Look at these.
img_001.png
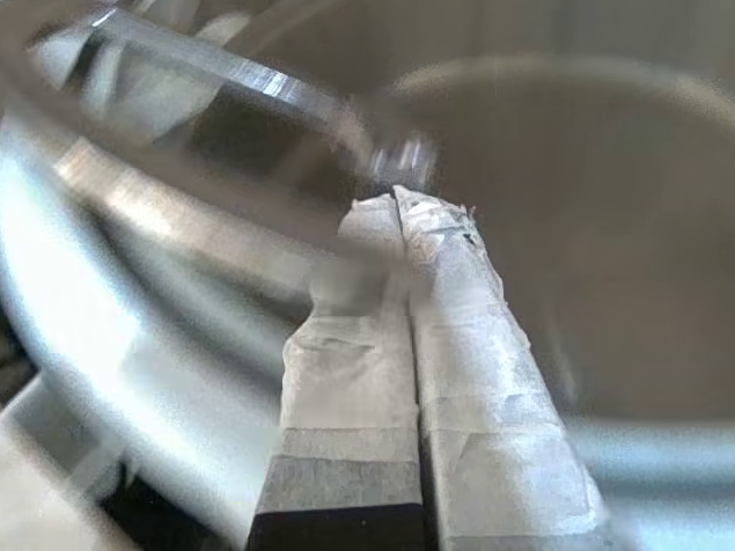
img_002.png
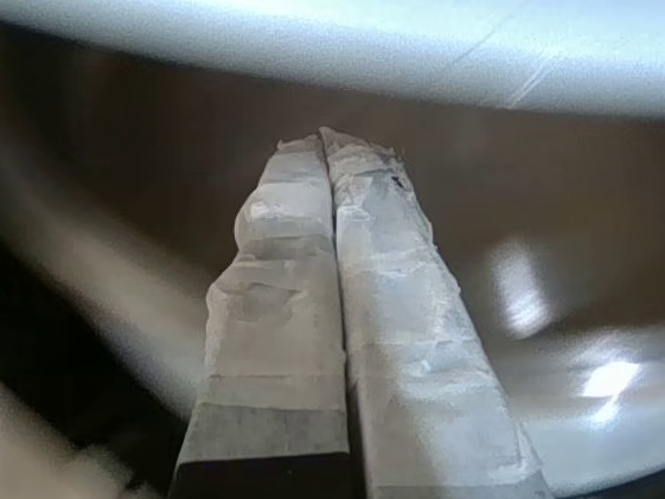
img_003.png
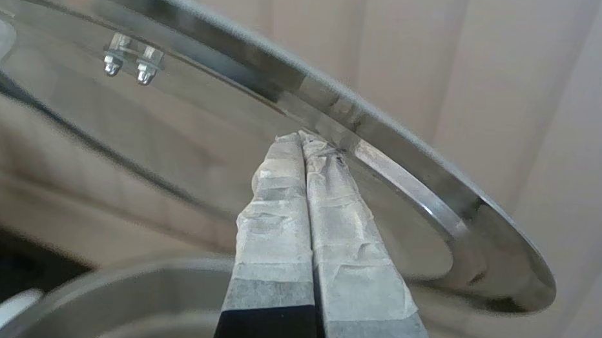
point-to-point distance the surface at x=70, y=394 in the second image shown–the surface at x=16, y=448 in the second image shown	1 in.
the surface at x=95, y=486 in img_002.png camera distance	10 in.
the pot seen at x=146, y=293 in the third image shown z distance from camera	15 in.
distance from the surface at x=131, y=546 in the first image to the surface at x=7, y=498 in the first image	3 in.
